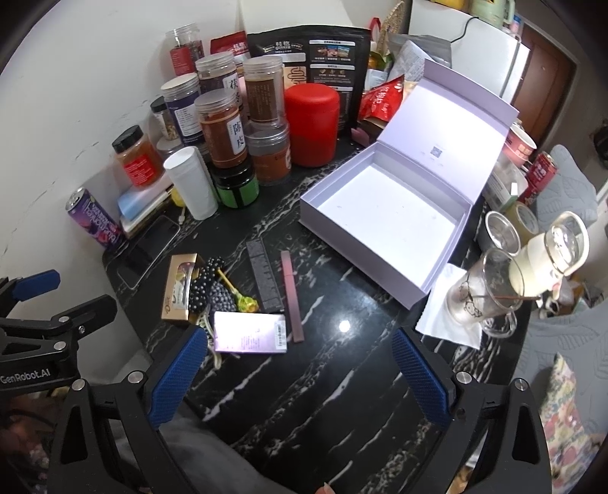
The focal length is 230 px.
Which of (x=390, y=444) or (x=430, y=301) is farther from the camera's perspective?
(x=430, y=301)

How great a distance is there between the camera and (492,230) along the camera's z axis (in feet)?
1.136

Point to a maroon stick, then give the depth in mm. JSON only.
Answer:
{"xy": [292, 296], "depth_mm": 309}

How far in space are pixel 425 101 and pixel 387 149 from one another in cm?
15.0

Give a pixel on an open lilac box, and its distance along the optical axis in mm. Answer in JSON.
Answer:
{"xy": [384, 216], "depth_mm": 377}

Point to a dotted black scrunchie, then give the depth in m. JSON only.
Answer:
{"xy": [208, 288], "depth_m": 0.294}

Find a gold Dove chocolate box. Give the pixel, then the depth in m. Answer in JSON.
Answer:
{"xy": [178, 287], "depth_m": 0.289}

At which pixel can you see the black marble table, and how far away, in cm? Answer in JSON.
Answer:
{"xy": [323, 380], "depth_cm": 26.8}

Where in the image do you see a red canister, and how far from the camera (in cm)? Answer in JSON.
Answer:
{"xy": [312, 124], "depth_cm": 34.7}

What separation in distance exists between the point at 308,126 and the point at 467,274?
1.102ft

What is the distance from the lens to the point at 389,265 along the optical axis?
27.9cm

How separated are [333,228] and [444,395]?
0.276 metres

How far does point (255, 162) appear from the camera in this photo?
0.366 meters

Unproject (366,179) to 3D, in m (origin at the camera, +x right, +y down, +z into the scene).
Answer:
(0.130, -0.152, 0.419)

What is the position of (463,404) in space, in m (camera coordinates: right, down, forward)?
(0.053, 0.047, 0.051)

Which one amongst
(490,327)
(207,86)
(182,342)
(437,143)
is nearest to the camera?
(182,342)

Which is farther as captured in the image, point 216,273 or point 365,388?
point 216,273

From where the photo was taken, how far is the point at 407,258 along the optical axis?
1.116 ft

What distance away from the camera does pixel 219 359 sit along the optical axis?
0.270 metres

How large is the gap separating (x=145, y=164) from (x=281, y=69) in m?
0.266

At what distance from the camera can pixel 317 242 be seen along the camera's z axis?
360 mm

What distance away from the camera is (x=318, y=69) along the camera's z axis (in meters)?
0.343

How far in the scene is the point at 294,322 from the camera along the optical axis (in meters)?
0.293
